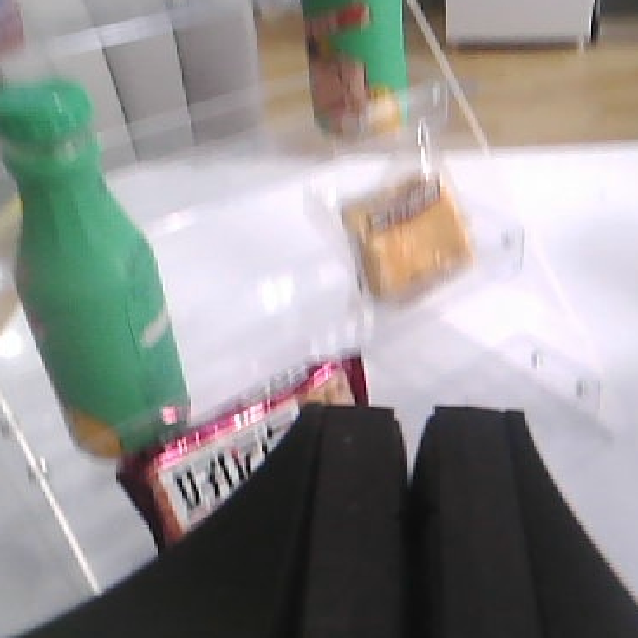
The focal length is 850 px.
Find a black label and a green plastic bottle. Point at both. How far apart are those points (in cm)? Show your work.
Black label: pixel (234, 446), depth ≈ 44.5 cm
Green plastic bottle: pixel (94, 269), depth ≈ 40.1 cm
Difference across the image ≈ 10.8 cm
Depth difference = 44.5 − 40.1 = 4.4 cm
Straight-line distance = √(difference across the image² + depth difference²) = √(10.8² + 4.4²) = 11.7 cm
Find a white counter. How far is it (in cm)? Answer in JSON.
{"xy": [621, 468], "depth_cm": 57.8}
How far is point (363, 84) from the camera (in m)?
0.558
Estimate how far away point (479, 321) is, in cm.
72.2
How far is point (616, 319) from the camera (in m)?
0.715
